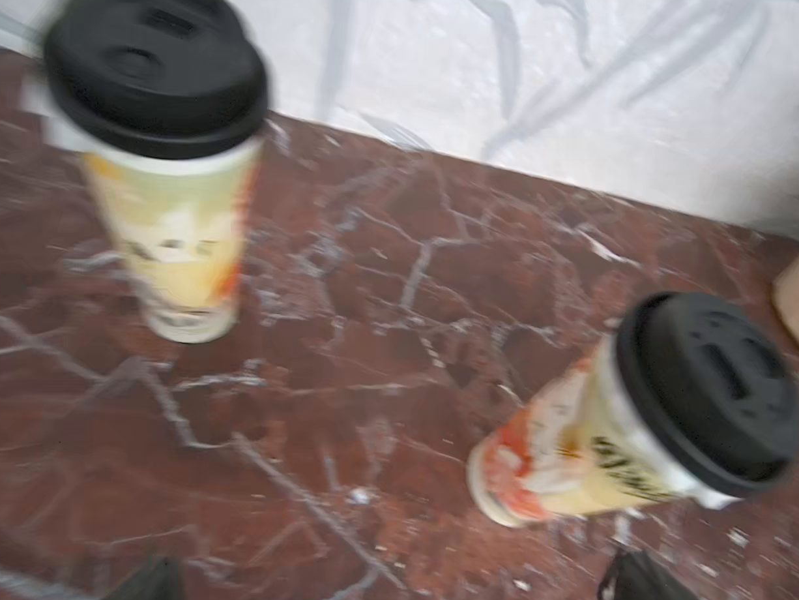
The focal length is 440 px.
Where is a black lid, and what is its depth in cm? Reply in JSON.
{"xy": [156, 72], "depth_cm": 16.8}
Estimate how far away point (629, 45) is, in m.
0.47
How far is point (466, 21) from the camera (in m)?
0.43
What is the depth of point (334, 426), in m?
0.31
